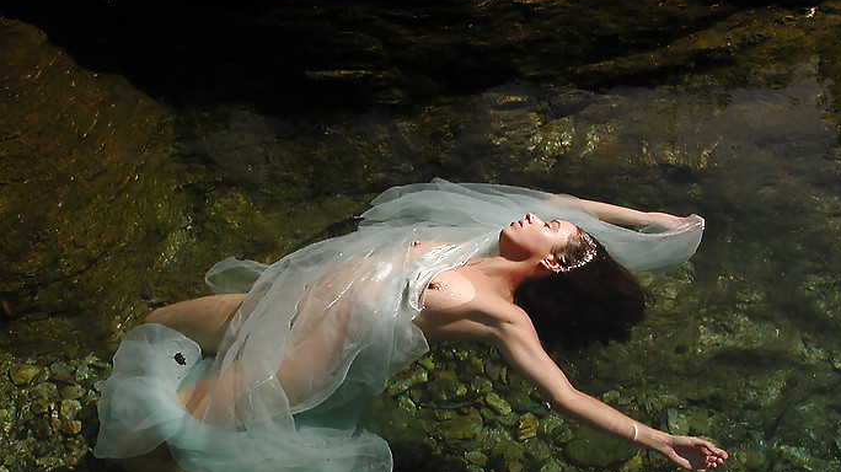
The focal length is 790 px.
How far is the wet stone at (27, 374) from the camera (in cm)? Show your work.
Edges: (9, 372), (40, 372)
Actual size ≈ 16.0 cm
Apparent size = 40 - 9 = 31 px
Depth = focal length · actual size / apparent size = 790 · 16.0 / 31 = 407.7 cm
